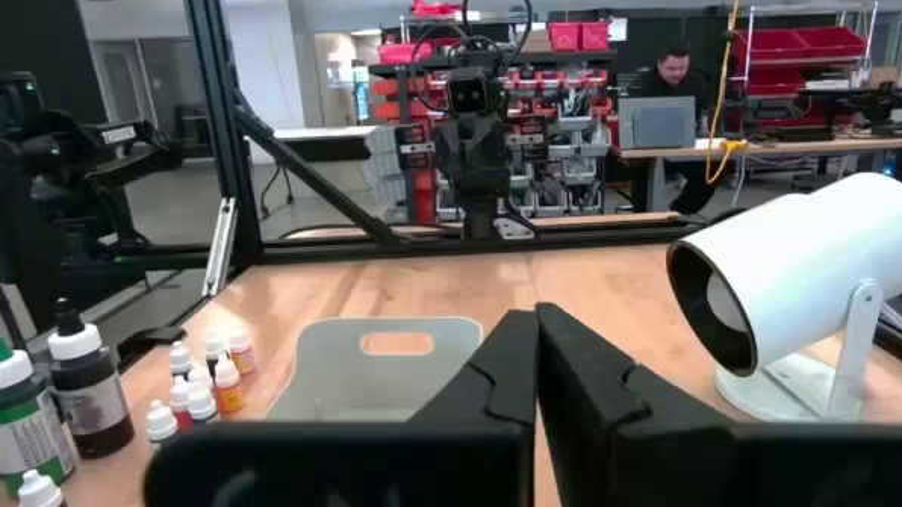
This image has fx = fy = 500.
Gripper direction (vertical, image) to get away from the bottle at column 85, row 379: up.
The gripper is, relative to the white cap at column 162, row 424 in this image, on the right.
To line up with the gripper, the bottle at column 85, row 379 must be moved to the right in this image.
